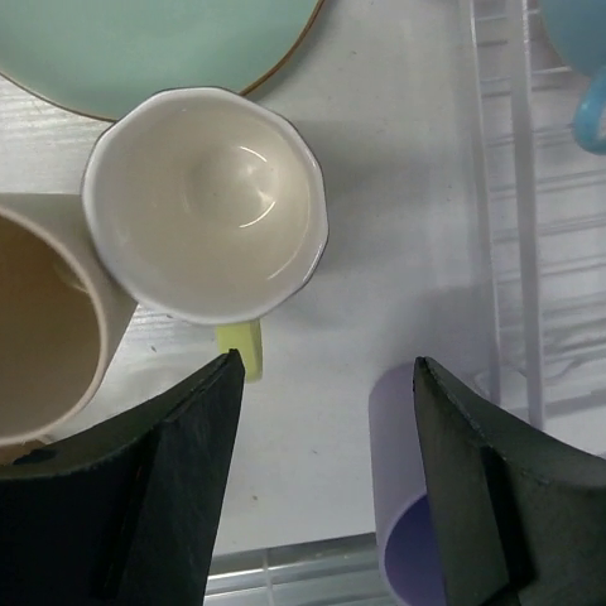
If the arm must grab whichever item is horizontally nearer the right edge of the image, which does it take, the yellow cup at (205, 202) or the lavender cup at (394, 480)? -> The lavender cup
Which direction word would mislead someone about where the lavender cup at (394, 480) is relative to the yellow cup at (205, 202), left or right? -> Left
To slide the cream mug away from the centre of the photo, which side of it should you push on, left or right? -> Right
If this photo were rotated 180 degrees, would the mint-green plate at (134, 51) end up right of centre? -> Yes
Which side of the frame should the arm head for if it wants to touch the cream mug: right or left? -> Left
